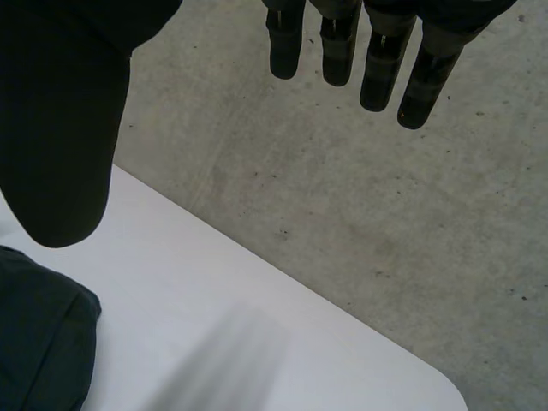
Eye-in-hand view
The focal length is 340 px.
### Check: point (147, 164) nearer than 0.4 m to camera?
no

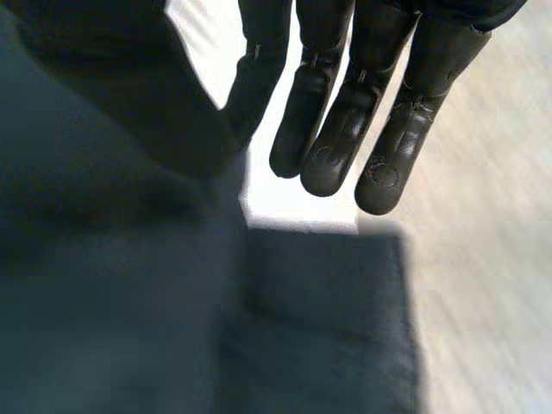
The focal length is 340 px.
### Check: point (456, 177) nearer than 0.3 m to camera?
no

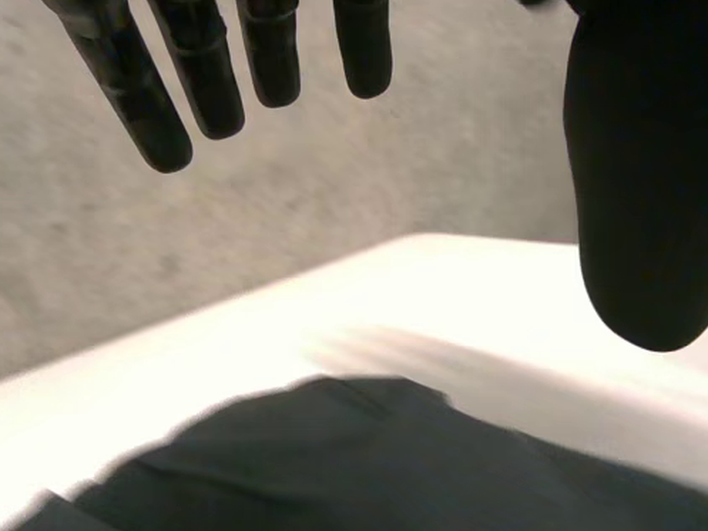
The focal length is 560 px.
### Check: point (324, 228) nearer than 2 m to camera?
yes

